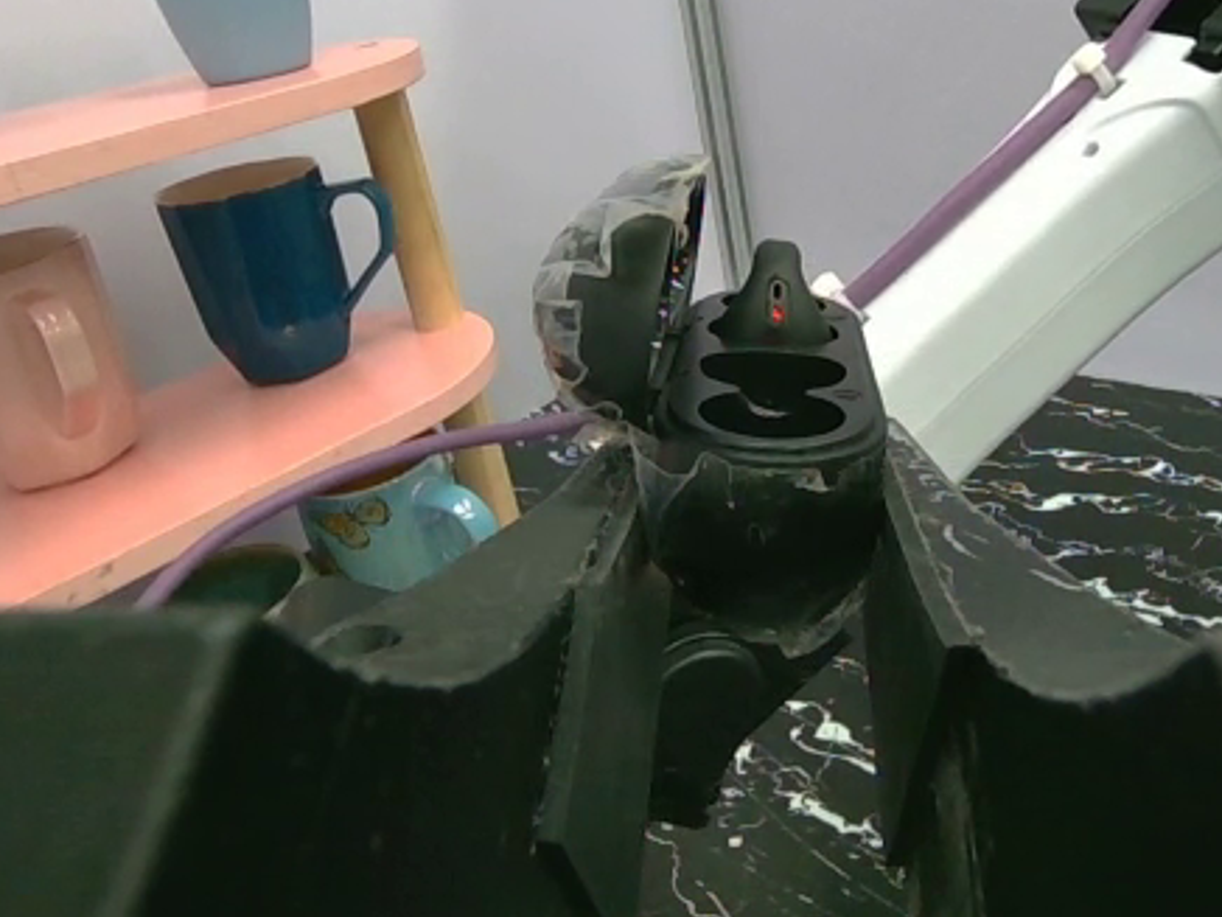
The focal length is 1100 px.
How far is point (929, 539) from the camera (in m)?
0.098
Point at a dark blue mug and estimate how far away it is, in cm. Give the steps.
Pixel: (253, 234)
Opposite edges: (256, 164), (335, 362)
Apparent span = sqrt((335 - 256)**2 + (362 - 164)**2) = 213 px
Physical span ~ 11.5 cm
Depth = focal length * physical span / apparent span = 1100 * 11.5 / 213 = 59.4 cm
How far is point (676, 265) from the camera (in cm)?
11.4
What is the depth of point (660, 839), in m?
0.521
